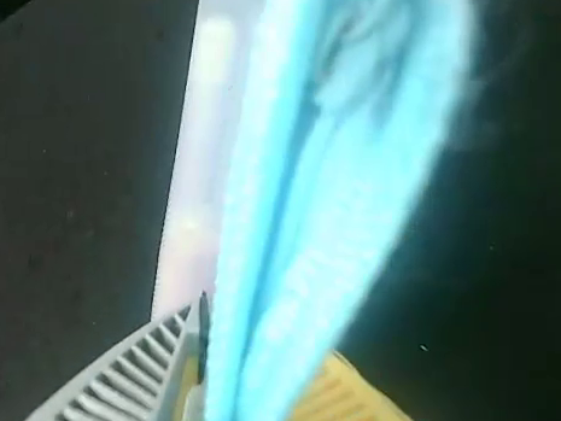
Q: Depth to pixel (53, 167), please. Report lengths in inches.
A: 14.5 inches
Q: Say whether pixel (27, 223) is located less than 30 inches from the camera that shot this.
A: Yes
Q: What depth would a depth sensor at the camera report for pixel (66, 273)? Report lengths in inches.
A: 13.0 inches
Q: What's the z-distance of pixel (50, 231) from the camera? Report lengths in inches.
A: 13.7 inches
Q: Could you estimate how far pixel (46, 261) is from the camera? Report lengths in inches.
A: 13.3 inches
Q: I wonder if pixel (3, 182) is further away from the camera than pixel (53, 304).
A: Yes
